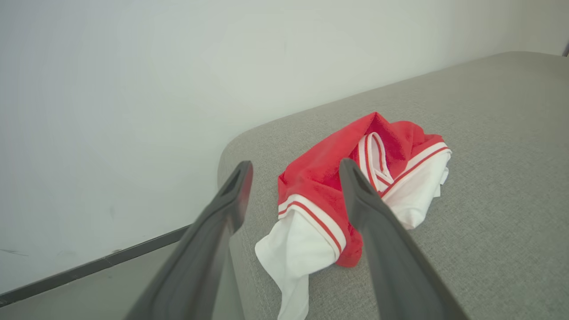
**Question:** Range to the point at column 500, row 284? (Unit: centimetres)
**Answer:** 19.1 cm

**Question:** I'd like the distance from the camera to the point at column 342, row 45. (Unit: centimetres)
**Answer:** 49.9 cm

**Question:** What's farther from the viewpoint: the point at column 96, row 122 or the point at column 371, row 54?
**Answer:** the point at column 371, row 54

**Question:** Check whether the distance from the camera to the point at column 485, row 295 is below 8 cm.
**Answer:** no

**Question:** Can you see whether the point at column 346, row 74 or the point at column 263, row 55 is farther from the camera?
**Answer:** the point at column 346, row 74

